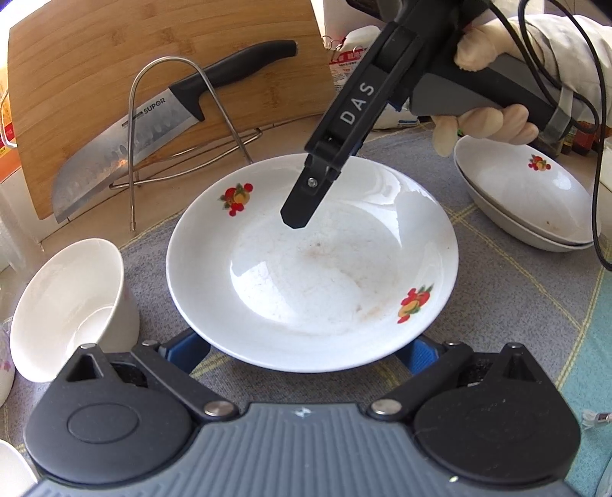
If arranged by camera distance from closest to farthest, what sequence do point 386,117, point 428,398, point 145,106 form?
point 428,398 < point 145,106 < point 386,117

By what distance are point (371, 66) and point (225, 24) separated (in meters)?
0.282

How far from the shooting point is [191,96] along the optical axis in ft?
0.849

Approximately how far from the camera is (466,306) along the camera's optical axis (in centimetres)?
17.6

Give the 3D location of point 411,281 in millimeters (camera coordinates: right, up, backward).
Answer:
(61, -15, -153)

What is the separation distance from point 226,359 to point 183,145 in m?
0.247

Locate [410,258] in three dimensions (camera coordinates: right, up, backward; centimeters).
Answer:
(6.5, -0.2, -16.5)

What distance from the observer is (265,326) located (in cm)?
15.1

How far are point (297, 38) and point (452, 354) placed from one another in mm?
378

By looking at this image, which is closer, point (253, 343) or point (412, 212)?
point (253, 343)

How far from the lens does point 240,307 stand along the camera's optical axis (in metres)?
0.159

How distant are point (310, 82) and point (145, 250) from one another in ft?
0.916

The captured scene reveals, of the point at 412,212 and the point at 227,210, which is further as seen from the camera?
the point at 227,210

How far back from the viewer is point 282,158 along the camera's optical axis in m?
0.212

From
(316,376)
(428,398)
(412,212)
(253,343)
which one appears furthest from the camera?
(412,212)

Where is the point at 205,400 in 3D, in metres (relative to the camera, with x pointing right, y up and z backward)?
(-0.025, -0.037, -0.063)

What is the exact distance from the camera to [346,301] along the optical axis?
0.534 ft

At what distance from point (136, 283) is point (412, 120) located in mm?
443

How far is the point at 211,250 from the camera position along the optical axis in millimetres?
179

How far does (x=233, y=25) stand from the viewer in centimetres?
25.3

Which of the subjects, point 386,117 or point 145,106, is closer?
point 145,106

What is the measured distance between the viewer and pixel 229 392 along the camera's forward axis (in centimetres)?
14.8

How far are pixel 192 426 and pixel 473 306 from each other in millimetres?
190
